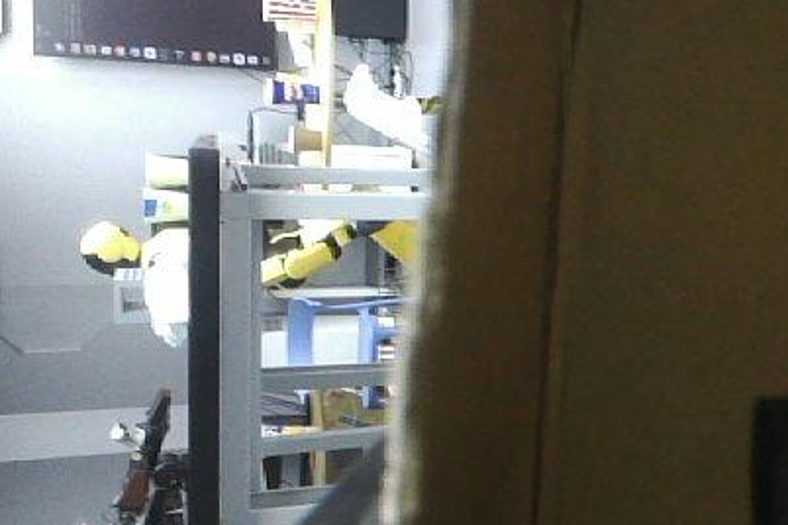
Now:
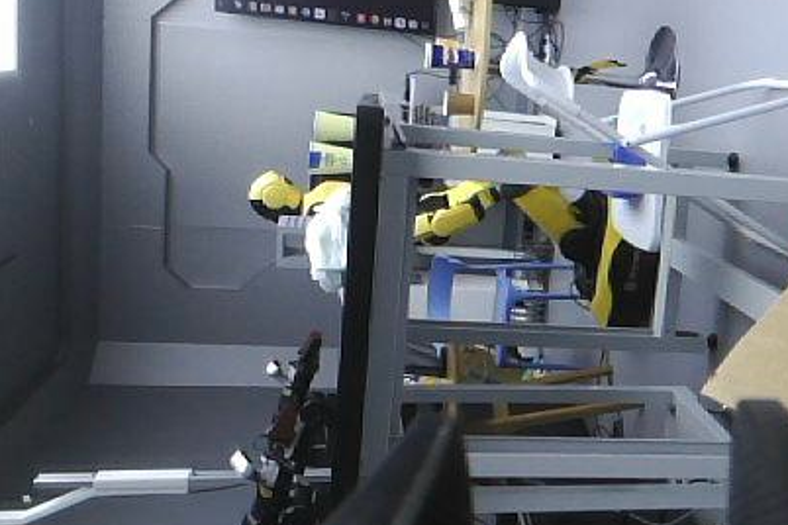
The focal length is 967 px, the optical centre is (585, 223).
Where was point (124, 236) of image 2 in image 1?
out of view
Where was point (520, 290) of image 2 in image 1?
[386, 328]
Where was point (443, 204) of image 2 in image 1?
[297, 245]
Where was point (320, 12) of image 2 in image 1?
[150, 52]
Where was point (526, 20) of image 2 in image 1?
[373, 51]
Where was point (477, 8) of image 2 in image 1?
[319, 42]
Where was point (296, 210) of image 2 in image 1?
[135, 262]
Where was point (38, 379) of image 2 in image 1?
out of view
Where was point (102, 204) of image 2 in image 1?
out of view
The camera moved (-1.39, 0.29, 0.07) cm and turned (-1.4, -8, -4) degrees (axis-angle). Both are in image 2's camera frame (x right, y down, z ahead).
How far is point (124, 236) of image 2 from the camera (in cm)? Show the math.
In image 1: out of view, so can't triangulate
Estimated depth ≈ 549.3 cm
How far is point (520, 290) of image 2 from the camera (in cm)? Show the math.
In image 1: (386, 328)
Lens distortion: small
Corrected for the turn = (386, 328) rotated by (1.4, 8, 4) degrees = (518, 293)
Disparity in y = 293 − 290 = 3 px, too small to triangulate
Estimated depth ≈ 492.5 cm
